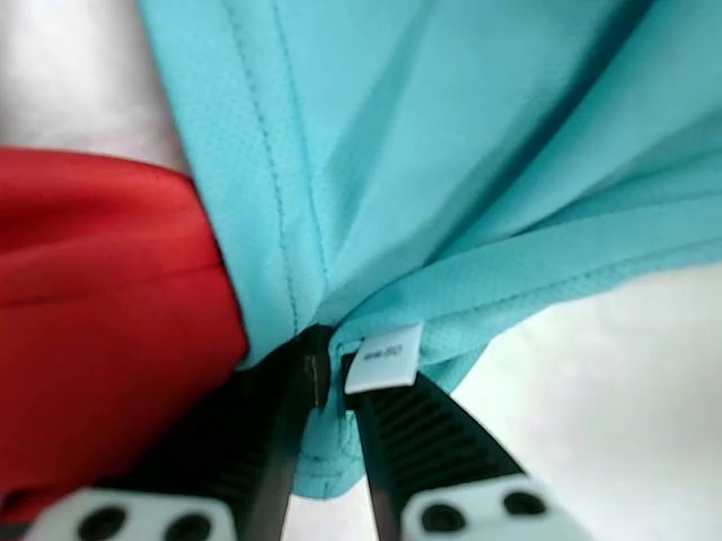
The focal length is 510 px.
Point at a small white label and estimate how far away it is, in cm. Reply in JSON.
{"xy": [385, 357], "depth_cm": 11.1}
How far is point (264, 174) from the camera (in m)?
0.104
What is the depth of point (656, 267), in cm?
11.7
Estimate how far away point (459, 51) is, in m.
0.102
